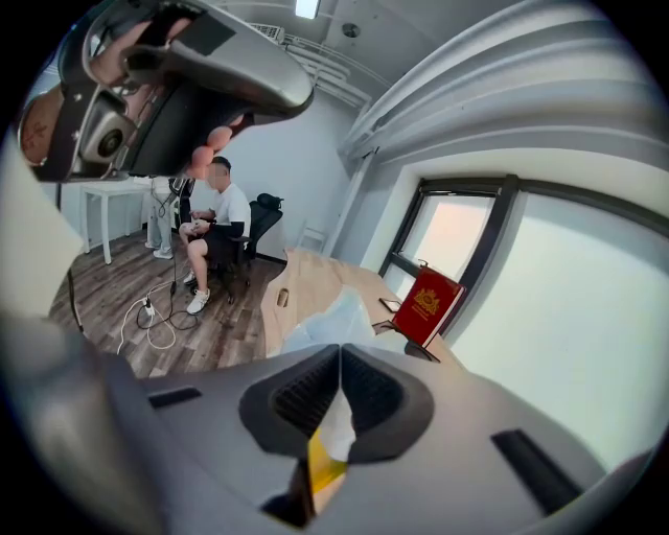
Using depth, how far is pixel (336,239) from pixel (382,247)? That's roughly 0.733 m.
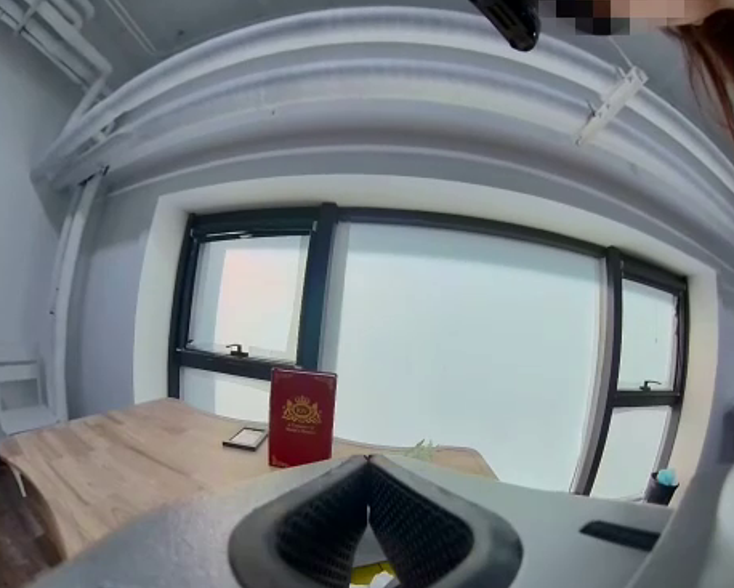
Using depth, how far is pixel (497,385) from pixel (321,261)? That's roughly 1.093 m.
